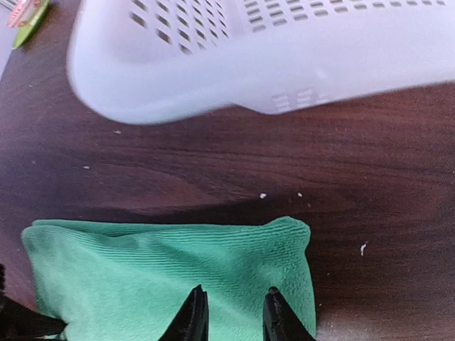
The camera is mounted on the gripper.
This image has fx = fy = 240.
Projected onto the approach axis, the distance from the fingertips to the green towel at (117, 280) comes to 4.2 cm.
Relative to the end effector, the green towel falls on the left.
